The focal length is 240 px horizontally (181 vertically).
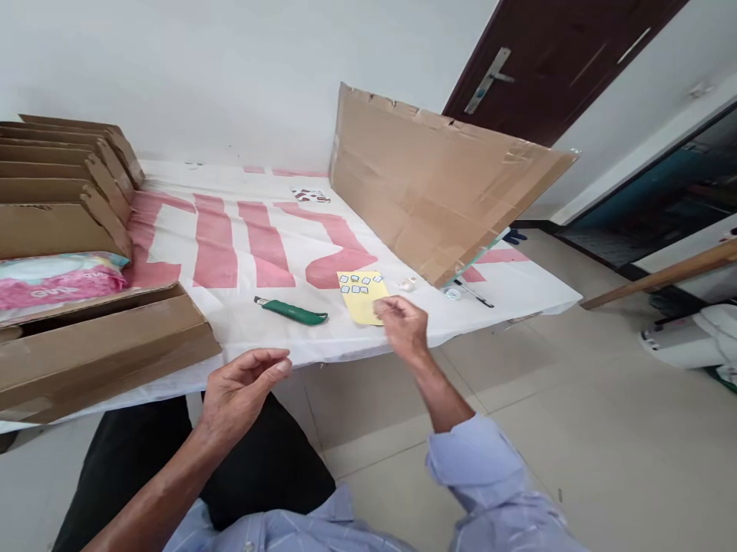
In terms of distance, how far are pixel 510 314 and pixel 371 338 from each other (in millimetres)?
420

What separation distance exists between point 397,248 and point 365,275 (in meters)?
0.166

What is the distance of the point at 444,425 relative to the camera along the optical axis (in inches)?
13.41

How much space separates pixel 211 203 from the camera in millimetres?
731

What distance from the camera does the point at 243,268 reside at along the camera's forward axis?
54.7 centimetres

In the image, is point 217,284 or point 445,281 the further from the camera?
point 445,281

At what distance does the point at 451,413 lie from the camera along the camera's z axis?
1.100 ft

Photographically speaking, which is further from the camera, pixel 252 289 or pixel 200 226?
pixel 200 226

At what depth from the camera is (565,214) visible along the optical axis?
240.1cm

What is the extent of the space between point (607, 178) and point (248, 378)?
300.6 cm

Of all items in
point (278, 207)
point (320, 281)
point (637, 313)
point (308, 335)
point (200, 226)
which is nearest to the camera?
point (308, 335)

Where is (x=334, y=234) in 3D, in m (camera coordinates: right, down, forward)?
(-0.108, -0.171, 0.747)

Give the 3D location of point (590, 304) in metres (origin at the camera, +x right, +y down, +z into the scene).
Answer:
(1.406, 0.243, 1.692)

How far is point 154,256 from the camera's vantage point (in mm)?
515

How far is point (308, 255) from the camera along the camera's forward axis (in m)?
0.643

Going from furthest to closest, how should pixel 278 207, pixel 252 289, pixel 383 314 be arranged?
pixel 278 207 → pixel 252 289 → pixel 383 314

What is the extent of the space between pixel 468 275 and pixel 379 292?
31.8 centimetres

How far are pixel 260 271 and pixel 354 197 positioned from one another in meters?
0.505

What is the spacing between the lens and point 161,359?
0.302 m

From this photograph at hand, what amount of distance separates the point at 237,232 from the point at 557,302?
3.242ft

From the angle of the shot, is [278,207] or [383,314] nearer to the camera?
[383,314]

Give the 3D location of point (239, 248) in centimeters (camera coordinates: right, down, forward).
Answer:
(-33.4, -9.4, 59.9)

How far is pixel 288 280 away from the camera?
1.826 ft
